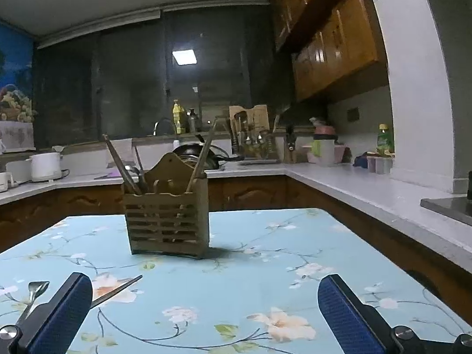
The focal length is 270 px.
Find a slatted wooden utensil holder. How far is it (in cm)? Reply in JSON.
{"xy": [169, 220], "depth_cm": 44.7}
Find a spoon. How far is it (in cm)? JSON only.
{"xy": [37, 288], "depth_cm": 33.7}
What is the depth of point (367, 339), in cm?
6.2
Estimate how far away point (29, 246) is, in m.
0.502
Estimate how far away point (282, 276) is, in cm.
35.1
